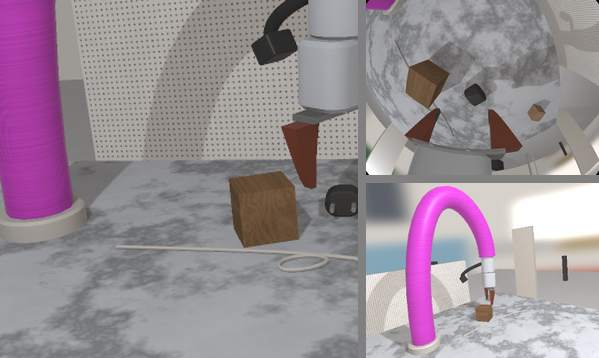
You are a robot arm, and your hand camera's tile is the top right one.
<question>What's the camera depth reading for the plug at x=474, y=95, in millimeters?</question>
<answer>approx. 134 mm</answer>
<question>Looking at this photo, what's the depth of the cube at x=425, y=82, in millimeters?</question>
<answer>approx. 98 mm</answer>
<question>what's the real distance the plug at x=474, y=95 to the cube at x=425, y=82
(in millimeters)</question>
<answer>approx. 73 mm</answer>
